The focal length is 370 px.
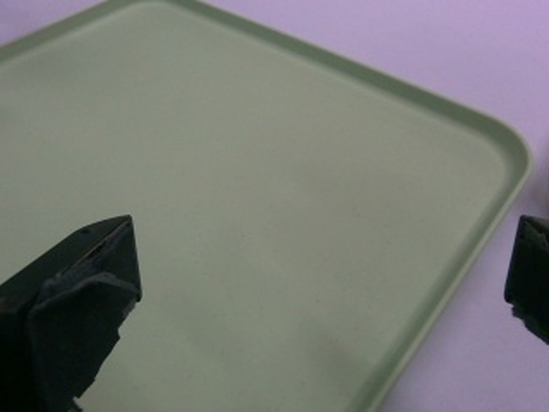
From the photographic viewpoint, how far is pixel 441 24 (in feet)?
1.00

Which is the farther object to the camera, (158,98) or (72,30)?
(72,30)

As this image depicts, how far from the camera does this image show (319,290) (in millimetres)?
168

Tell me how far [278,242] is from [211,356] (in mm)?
61

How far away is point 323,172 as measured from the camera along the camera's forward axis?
0.21 m

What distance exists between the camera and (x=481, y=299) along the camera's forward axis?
16.3 centimetres

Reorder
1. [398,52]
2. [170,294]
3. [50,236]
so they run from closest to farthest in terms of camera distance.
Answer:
[170,294] → [50,236] → [398,52]

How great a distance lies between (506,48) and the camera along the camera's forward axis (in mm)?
278

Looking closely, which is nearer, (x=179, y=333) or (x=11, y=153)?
(x=179, y=333)

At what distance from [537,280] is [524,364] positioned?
97mm

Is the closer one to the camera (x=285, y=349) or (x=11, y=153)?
(x=285, y=349)

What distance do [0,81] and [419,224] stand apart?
0.33 metres

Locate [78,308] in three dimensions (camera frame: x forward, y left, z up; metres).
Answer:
(0.068, 0.035, -0.018)

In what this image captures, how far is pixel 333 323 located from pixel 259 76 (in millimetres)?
189

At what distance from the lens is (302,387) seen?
143mm

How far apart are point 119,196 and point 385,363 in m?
0.17

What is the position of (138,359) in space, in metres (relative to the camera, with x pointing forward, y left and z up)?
(0.157, 0.057, -0.064)

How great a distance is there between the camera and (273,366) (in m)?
0.15

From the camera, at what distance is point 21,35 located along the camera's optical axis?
0.35 m

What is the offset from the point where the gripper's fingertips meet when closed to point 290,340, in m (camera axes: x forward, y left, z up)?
(0.043, 0.006, -0.048)

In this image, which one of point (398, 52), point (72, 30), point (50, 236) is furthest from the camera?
point (72, 30)

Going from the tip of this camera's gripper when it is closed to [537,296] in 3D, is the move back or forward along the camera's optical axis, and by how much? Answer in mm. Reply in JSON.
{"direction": "back", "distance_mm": 36}

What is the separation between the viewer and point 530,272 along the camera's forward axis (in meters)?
0.08

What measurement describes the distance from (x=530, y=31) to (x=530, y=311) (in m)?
0.31

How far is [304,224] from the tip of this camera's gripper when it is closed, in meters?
0.08

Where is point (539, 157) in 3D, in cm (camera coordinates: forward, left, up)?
(21.1, -15.6, 2.9)

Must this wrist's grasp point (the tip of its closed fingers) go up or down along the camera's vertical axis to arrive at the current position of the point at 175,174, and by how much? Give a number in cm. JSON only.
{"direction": "up", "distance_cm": 2.7}
